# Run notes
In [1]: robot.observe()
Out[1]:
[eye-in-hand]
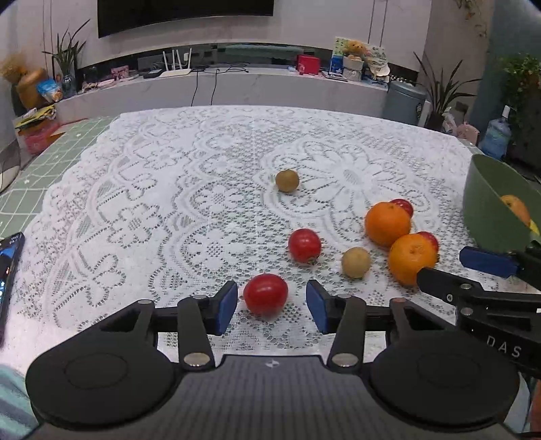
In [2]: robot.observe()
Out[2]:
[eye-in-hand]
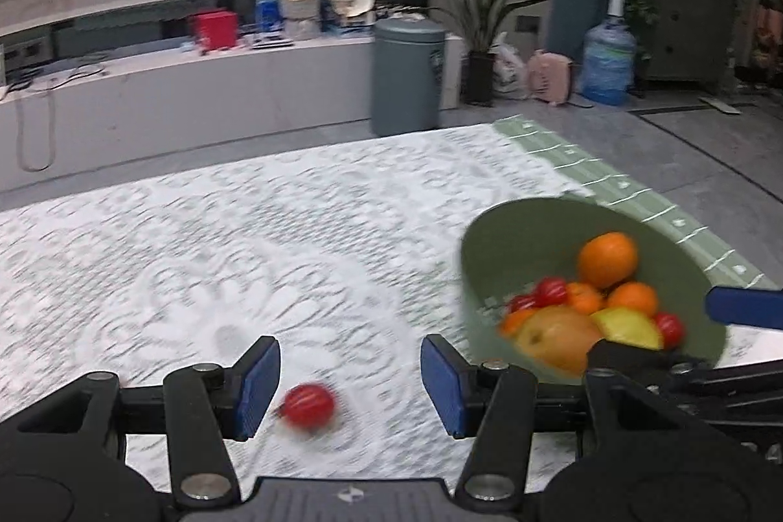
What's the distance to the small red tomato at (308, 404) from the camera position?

I'd say 10.7 inches.

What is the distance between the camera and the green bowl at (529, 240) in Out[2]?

About 14.5 inches.

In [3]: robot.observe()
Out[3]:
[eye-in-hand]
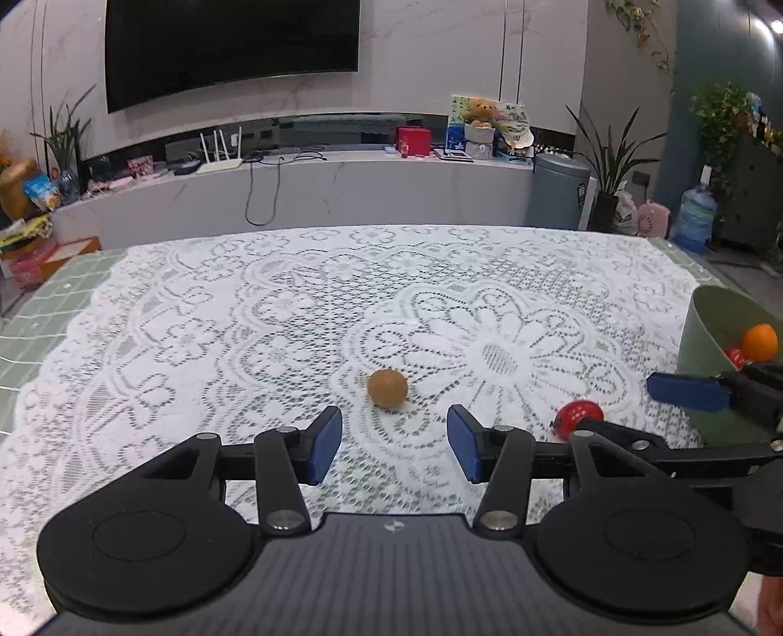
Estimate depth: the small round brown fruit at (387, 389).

It's about 9.3 inches away.

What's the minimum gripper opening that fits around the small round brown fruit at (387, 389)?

Close to 1.1 inches.

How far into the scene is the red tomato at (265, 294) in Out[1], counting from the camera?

Its depth is about 6.7 inches.

